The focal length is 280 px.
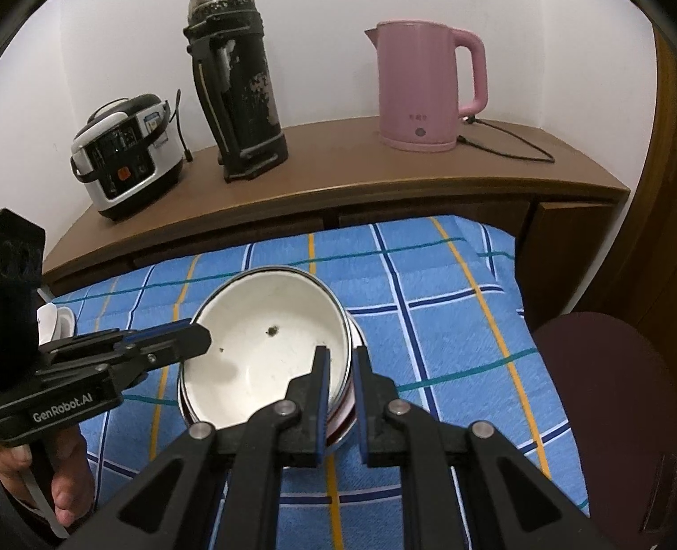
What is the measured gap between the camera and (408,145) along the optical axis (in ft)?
1.316

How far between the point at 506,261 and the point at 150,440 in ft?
1.454

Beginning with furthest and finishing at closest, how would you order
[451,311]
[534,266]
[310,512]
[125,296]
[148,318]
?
1. [534,266]
2. [125,296]
3. [148,318]
4. [451,311]
5. [310,512]

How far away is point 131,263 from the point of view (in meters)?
0.366

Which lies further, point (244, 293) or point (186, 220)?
point (186, 220)

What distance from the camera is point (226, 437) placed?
0.217 feet

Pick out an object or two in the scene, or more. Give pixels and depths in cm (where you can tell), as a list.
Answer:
- black cord (507, 155)
- pink kettle (427, 88): 33.4 cm
- dark red seat (612, 404)
- brown wooden table (345, 177): 35.1 cm
- white wall (322, 48)
- tall black flask (240, 83): 29.4 cm

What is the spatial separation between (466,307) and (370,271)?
10.4cm

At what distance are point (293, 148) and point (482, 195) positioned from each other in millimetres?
341

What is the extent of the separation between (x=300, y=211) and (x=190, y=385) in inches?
10.25

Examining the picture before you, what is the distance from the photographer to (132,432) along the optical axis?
169 mm

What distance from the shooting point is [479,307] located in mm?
234

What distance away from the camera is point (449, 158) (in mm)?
380

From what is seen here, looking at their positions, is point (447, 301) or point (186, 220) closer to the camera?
point (447, 301)

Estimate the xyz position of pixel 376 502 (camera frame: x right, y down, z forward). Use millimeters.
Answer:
(25, 150, 132)

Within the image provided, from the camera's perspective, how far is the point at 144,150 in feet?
1.110

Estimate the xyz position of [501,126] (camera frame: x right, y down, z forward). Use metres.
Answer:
(0.431, -0.398, 0.550)

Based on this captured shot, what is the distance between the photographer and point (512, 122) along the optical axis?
61.4 centimetres
